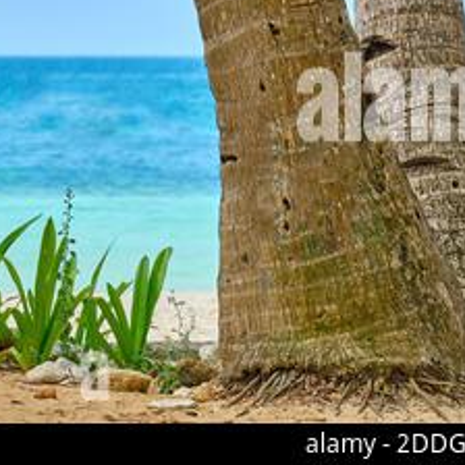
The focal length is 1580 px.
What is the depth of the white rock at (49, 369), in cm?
689.8
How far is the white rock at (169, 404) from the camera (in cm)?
629.7
